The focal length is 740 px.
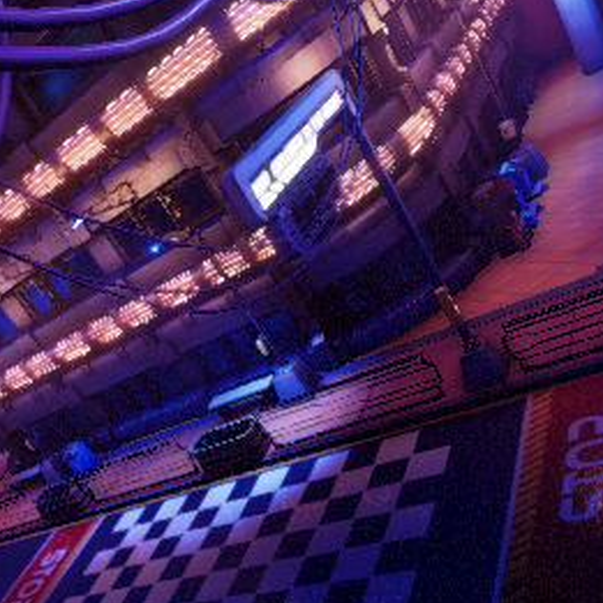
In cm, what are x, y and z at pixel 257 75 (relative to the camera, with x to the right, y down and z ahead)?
(-127, -535, 2005)

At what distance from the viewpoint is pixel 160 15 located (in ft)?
64.4

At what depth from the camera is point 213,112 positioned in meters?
20.3

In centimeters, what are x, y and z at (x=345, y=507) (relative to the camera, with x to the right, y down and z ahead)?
(94, 452, 1594)

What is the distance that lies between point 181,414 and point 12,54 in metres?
21.7

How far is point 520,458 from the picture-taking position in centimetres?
1444

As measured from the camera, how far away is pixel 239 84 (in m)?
20.0

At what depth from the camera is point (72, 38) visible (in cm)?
2105

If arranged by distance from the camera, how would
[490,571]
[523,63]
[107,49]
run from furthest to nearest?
[523,63] → [490,571] → [107,49]

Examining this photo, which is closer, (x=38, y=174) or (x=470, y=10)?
(x=38, y=174)

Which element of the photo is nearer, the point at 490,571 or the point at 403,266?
the point at 490,571

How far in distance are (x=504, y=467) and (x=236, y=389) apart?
34.9 feet

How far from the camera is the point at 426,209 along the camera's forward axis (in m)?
21.8

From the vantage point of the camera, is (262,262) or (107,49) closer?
(107,49)

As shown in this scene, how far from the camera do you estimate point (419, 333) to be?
21.4 meters

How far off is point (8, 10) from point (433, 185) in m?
18.0

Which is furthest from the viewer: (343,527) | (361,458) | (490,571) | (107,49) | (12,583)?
(12,583)

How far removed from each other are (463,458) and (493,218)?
890 centimetres

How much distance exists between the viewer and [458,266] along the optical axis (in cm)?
2239

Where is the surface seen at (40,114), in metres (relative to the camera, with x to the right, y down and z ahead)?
(-7.66, -5.26, 22.16)

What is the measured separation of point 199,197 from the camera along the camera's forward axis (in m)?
22.2

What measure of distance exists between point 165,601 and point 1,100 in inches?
531

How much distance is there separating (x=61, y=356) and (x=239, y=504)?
9652 millimetres
